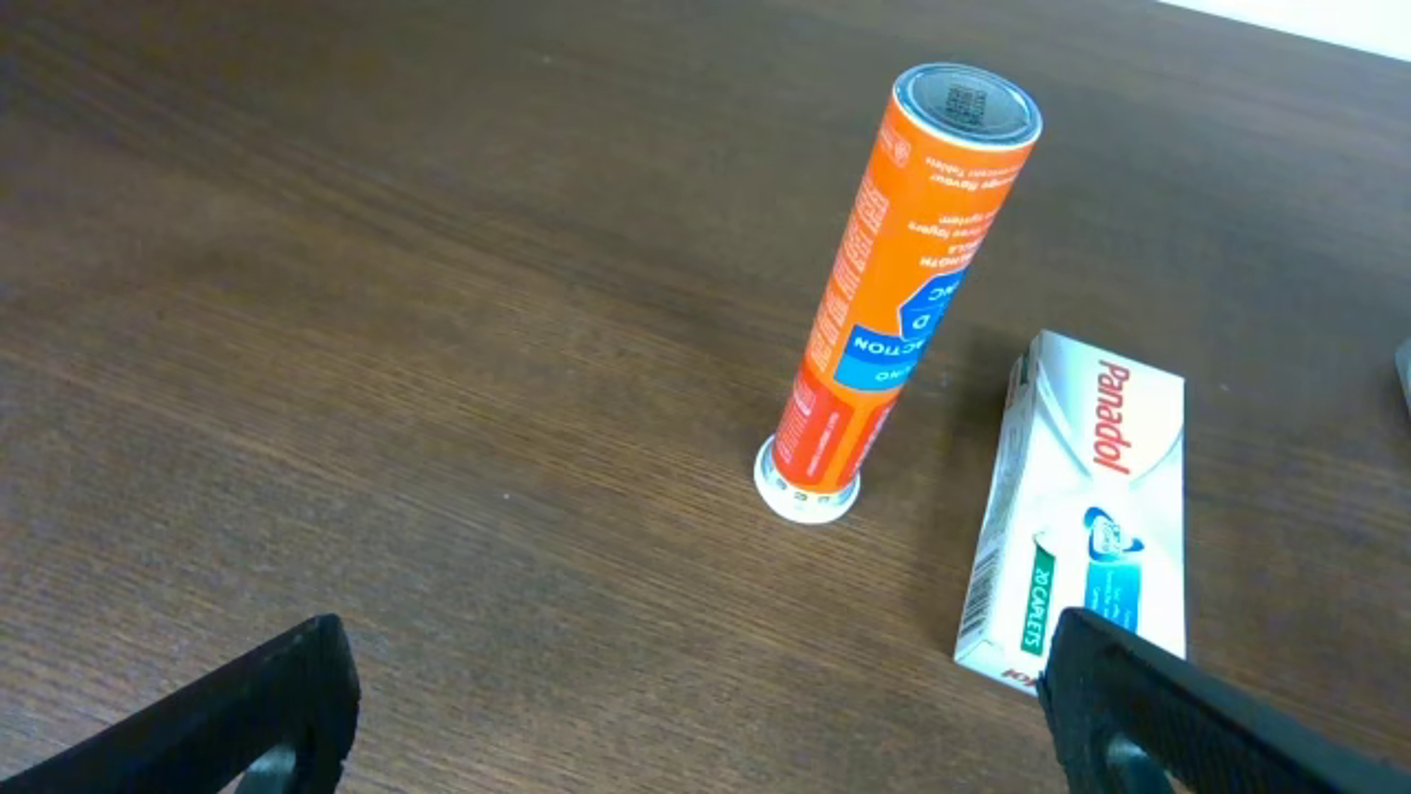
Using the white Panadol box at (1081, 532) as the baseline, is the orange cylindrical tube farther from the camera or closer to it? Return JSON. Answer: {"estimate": "closer"}
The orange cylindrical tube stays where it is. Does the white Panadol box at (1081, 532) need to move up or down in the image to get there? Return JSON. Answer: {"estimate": "up"}
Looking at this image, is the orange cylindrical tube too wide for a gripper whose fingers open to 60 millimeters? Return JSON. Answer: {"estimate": false}
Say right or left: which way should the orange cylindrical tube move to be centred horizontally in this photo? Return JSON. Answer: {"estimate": "left"}
